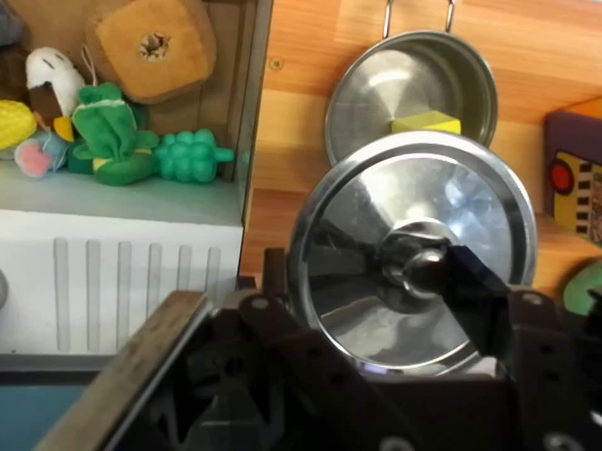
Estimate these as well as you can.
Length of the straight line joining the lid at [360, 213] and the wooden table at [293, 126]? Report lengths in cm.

Best guess: 12 cm.

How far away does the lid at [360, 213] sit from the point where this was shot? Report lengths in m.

About 0.17 m from the camera.

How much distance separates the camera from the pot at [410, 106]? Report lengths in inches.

Looks like 11 in.

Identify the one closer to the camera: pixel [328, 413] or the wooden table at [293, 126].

The closer one is pixel [328, 413].

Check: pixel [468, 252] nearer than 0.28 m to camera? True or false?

True.

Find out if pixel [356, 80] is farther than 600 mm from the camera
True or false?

False.

